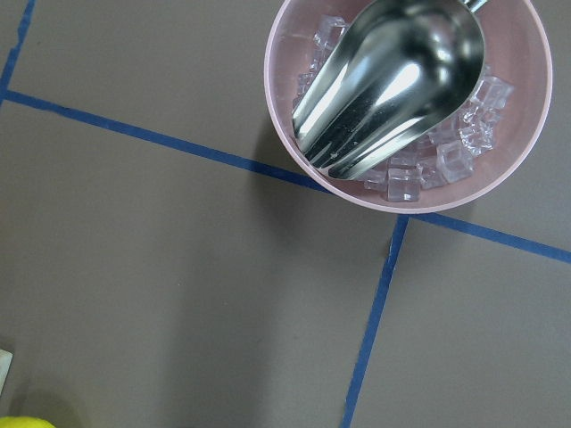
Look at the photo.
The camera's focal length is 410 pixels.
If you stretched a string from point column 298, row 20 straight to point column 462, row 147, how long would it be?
0.164 m.
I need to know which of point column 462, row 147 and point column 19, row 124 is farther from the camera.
Point column 19, row 124.
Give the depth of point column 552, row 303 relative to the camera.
0.370 m.
